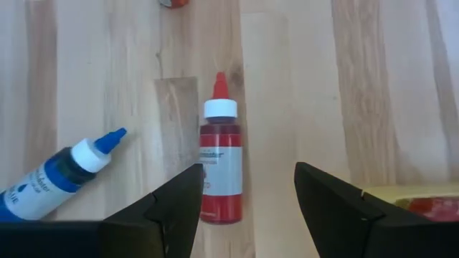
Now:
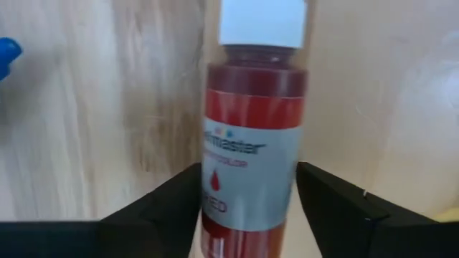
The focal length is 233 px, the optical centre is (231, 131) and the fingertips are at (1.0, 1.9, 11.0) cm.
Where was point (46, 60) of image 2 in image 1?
[131, 136]
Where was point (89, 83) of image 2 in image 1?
[148, 145]
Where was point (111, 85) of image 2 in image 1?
[158, 145]
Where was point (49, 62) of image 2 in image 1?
[132, 138]
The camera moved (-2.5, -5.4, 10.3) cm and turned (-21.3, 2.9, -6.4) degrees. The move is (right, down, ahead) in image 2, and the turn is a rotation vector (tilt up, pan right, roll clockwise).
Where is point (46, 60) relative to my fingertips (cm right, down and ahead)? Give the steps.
Match in image 1: (131, 136)
Lens distortion: small
Corrected for the turn = (131, 136) rotated by (21.3, -2.9, 6.4) degrees = (114, 31)
Parallax in x = 114 - 46 = 68 px
Pixels from centre = 114 - 231 = -117 px
Depth = (focal length · move right - pixels from centre · move ahead) / parallax = (233 · (-2.5) - (-117) · 10.3) / 68 = (-582.5 - (-1205.1)) / 68 = 622.6 / 68 = 9.2 cm
Right of the camera = (x - centre x) · depth / focal length = (46 - 231) · 9.2 / 233 = -7.3 cm
Down from the camera = (y - centre y) · depth / focal length = (60 - 131) · 9.2 / 233 = -2.8 cm
From the fingertips = (right, down, depth) - fingertips = (-7.3, -2.8, 9.2) - (1.0, 1.9, 11.0) = (-8.3, -4.7, -1.8) cm
Between the fingers? no
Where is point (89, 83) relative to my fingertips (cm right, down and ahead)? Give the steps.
Match in image 1: (148, 145)
Lens distortion: small
Corrected for the turn = (148, 145) rotated by (21.3, -2.9, 6.4) degrees = (133, 44)
Parallax in x = 133 - 89 = 44 px
Pixels from centre = 133 - 231 = -98 px
Depth = (focal length · move right - pixels from centre · move ahead) / parallax = (233 · (-2.5) - (-98) · 10.3) / 44 = (-582.5 - (-1009.4)) / 44 = 426.9 / 44 = 9.7 cm
Right of the camera = (x - centre x) · depth / focal length = (89 - 231) · 9.7 / 233 = -5.9 cm
Down from the camera = (y - centre y) · depth / focal length = (83 - 131) · 9.7 / 233 = -2.0 cm
From the fingertips = (right, down, depth) - fingertips = (-5.9, -2.0, 9.7) - (1.0, 1.9, 11.0) = (-6.9, -3.9, -1.3) cm
Between the fingers? no
